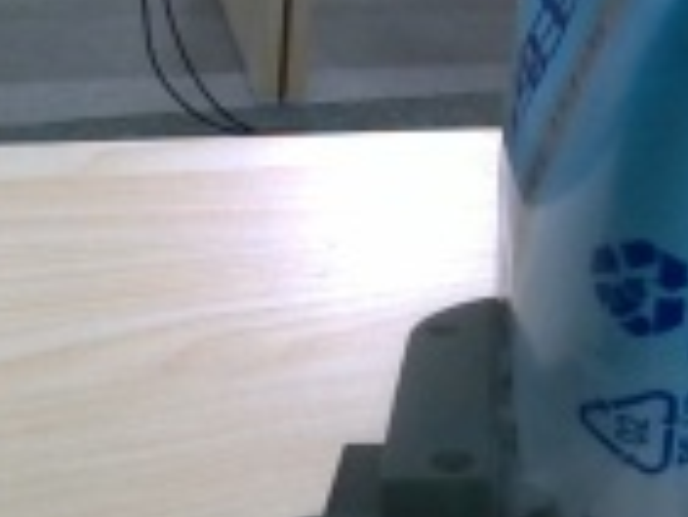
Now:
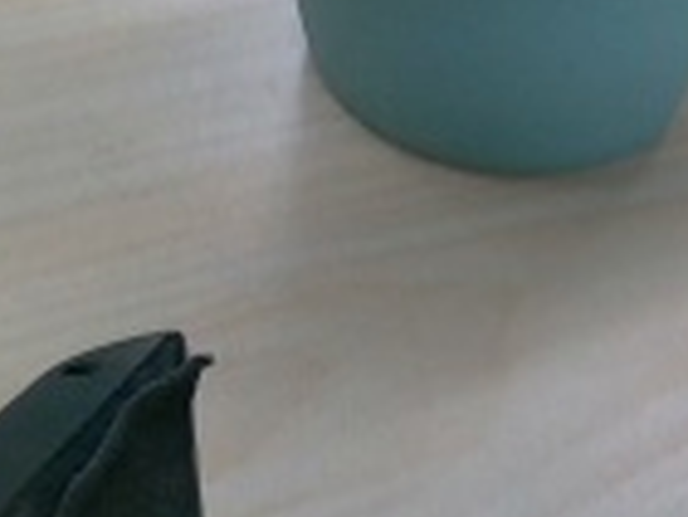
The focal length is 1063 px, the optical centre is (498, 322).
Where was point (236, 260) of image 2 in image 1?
out of view
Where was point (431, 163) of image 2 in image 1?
out of view
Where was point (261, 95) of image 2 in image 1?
out of view
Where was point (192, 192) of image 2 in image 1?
out of view
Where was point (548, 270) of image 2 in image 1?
out of view
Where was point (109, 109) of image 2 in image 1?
out of view
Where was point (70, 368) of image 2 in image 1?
on the gripper
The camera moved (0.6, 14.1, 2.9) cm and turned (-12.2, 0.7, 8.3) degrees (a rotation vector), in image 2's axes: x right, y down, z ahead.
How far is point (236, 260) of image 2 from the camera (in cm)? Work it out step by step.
In image 1: out of view, so can't triangulate
Depth by eye ≈ 15.3 cm
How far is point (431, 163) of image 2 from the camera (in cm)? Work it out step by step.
In image 1: out of view, so can't triangulate
Depth by eye ≈ 16.8 cm
